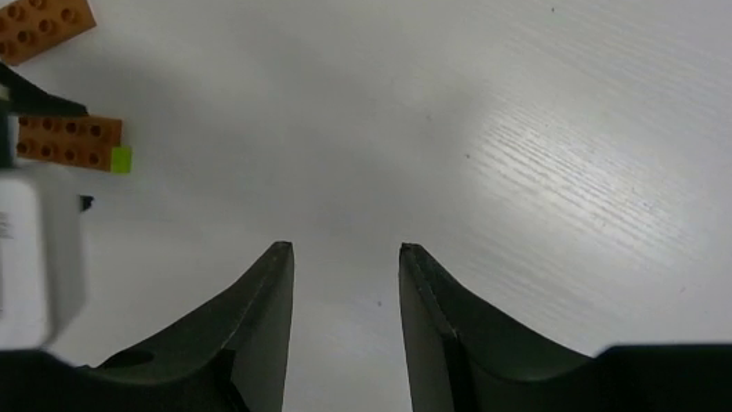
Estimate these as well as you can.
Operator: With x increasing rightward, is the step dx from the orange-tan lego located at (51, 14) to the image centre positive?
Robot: yes
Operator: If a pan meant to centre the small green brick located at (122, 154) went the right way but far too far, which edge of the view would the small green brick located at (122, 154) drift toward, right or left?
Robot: right
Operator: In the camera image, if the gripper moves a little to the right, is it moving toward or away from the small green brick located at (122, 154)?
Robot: away from
